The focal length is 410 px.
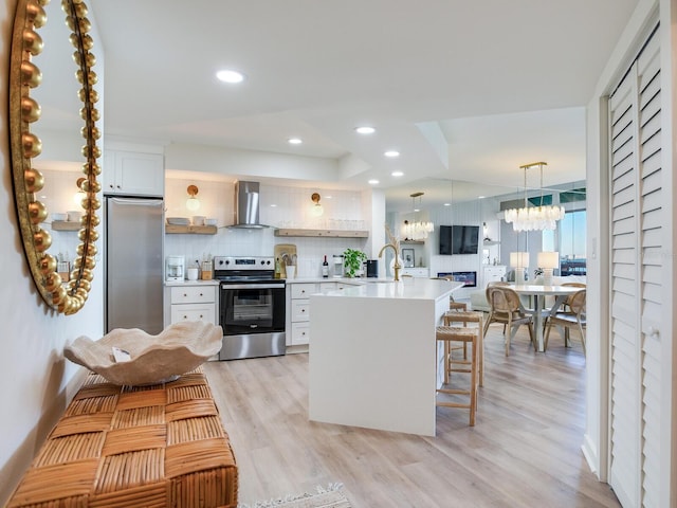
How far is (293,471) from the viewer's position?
224 cm

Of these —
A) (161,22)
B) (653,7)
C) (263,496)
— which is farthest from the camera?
(263,496)

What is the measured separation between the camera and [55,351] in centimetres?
113

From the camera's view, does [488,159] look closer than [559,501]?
No

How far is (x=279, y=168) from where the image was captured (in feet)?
16.3

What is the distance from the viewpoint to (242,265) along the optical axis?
5008 millimetres

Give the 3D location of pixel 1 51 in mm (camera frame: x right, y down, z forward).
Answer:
(-622, -374, 765)

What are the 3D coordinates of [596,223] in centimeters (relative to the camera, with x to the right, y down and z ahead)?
(135, -16, 217)

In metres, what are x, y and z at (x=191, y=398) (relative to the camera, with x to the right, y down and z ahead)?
(-0.42, 0.41, 1.17)

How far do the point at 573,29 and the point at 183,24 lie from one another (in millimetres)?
1618

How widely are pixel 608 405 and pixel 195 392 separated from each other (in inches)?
78.4

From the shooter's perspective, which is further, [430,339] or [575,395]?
[575,395]

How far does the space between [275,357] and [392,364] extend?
2.34 meters

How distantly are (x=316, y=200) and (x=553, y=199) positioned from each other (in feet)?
15.9

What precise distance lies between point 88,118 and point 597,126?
2322mm

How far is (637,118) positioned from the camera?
1640 millimetres

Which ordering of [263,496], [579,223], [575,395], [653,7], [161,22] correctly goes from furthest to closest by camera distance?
[579,223], [575,395], [263,496], [161,22], [653,7]

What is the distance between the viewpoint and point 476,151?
16.2ft

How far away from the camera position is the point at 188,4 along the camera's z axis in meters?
1.57

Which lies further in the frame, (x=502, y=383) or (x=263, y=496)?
(x=502, y=383)

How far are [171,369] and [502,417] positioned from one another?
2510 mm

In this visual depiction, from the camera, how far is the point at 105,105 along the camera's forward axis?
265 centimetres

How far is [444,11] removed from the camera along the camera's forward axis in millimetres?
1613
